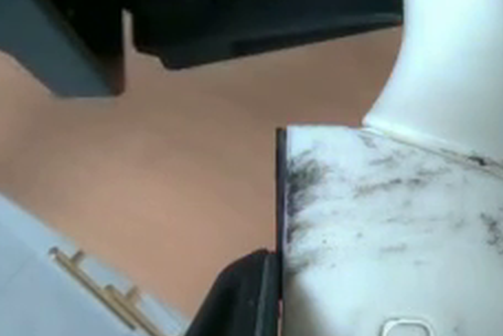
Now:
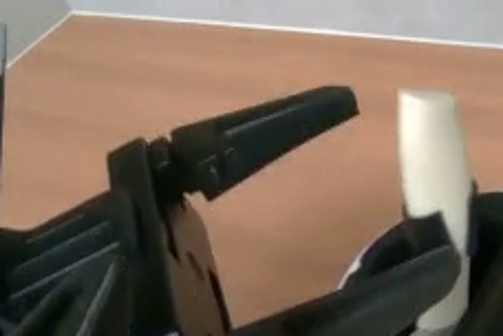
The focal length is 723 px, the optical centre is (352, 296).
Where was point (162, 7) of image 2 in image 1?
out of view
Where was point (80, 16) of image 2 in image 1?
out of view
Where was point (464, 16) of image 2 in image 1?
out of view
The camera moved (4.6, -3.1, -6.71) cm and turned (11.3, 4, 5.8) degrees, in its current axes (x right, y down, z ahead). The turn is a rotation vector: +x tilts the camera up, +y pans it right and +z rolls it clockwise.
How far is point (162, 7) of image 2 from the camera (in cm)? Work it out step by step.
In image 1: out of view, so can't triangulate
Estimated depth ≈ 100.4 cm
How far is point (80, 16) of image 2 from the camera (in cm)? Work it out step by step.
In image 1: out of view, so can't triangulate
Estimated depth ≈ 107.0 cm
